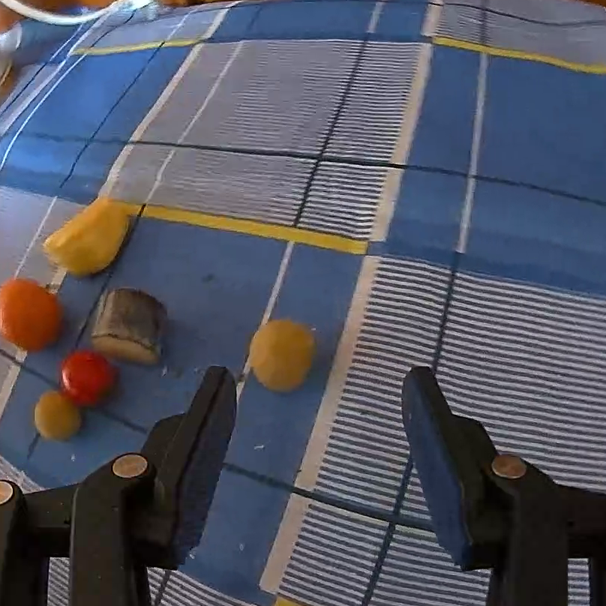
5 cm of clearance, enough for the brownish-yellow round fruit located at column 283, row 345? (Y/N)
Y
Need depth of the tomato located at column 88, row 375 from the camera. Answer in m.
0.184 m
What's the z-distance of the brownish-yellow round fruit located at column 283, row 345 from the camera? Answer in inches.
6.8 in
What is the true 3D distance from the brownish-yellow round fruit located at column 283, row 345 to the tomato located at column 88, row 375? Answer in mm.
92 mm
